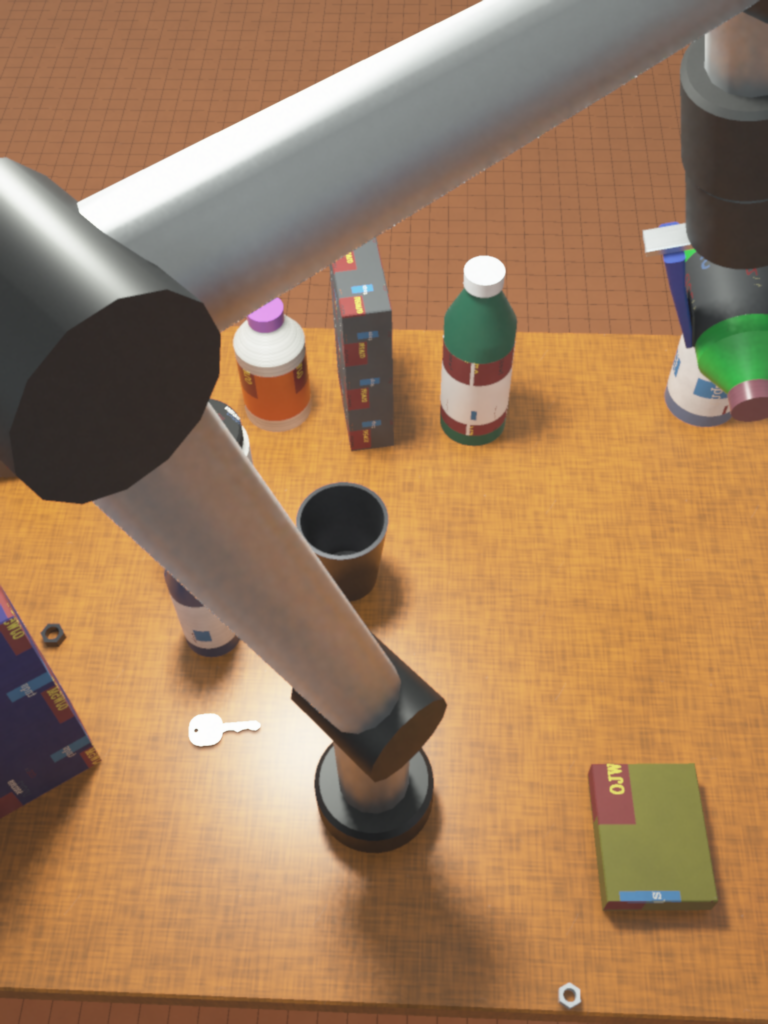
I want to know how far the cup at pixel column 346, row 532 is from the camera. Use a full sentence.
The cup at pixel column 346, row 532 sits 0.870 m from the camera.
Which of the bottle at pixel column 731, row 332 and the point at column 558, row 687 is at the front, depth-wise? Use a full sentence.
When the bottle at pixel column 731, row 332 and the point at column 558, row 687 are compared by distance to the camera, the closer is the bottle at pixel column 731, row 332.
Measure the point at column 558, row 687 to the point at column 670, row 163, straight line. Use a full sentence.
The distance from the point at column 558, row 687 to the point at column 670, row 163 is 1.536 m.
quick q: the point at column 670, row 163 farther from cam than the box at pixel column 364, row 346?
yep
